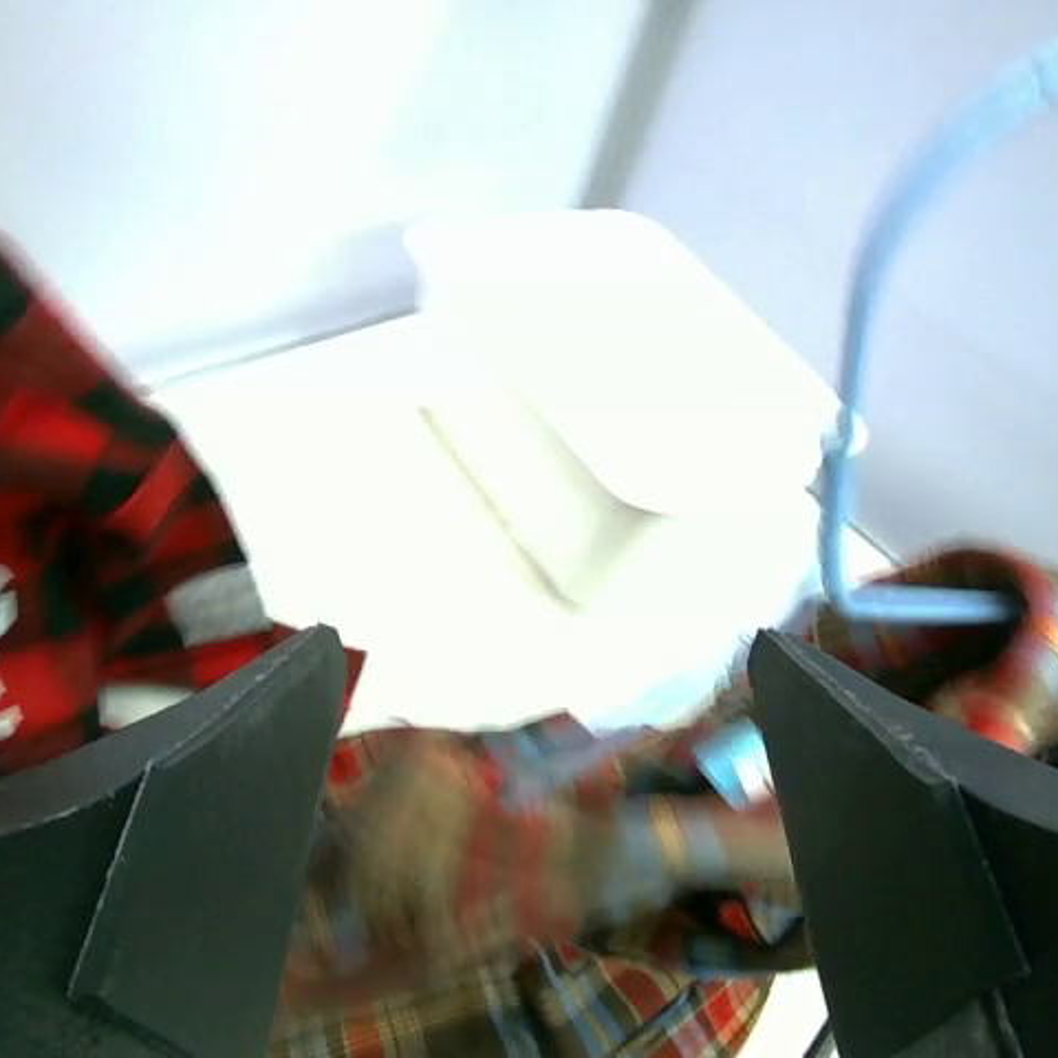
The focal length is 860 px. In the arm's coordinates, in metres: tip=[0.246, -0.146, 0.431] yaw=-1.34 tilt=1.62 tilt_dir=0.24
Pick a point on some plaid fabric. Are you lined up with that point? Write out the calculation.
Plaid fabric: pixel (49, 552)
Where the gripper would land if lowered vertically: below the picture
Error right in the picture ≈ -0.175 m
Error up in the picture ≈ 0.177 m
Picture right, in the arm's axes = (cos(yaw), sin(yaw)) = (cos(-1.34), sin(-1.34)) = (0.229, -0.973)
Picture up, in the arm's axes = (-sin(yaw), cos(yaw)) = (0.973, 0.229)
Move = error right * picture right + error up * picture up = -0.175 * (0.229, -0.973) + 0.177 * (0.973, 0.229) = (0.132, 0.211) m
Goal = tip + move = (0.246, -0.146) + (0.132, 0.211) = (0.378, 0.065) m
Length of the move = sqrt(0.132^2 + 0.211^2) = 0.249 m
Lined up (within 0.02 m)? 0.249 >= 0.02, so no
